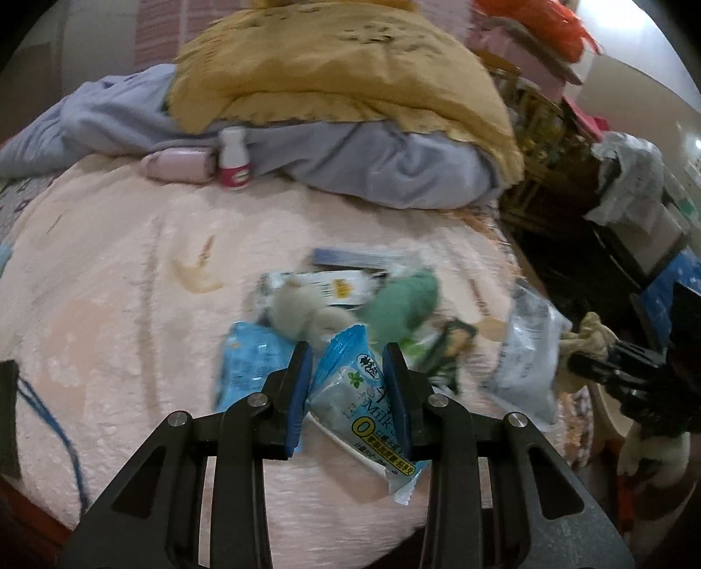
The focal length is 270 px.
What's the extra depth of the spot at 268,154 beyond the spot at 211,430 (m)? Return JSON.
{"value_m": 0.333}
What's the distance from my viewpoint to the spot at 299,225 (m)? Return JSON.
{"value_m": 0.382}
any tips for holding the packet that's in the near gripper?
Keep the grip light so the thin wrapper doesn't tear or get its contents crushed.
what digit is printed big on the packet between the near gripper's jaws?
A large 0
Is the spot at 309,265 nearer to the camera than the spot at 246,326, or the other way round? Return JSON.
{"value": "spot at 246,326"}
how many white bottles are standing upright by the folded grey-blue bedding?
There is one upright white bottle.
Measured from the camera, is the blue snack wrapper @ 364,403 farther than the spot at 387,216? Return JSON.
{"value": false}
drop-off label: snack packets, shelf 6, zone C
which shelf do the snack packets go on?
They go on shelf 6.
